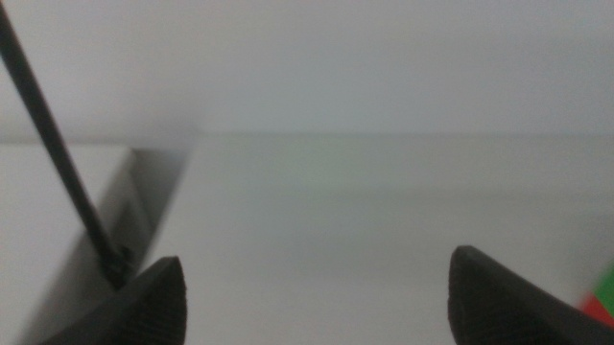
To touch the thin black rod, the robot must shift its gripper 0.276 meters to the left, 0.022 meters up and 0.321 meters forward.
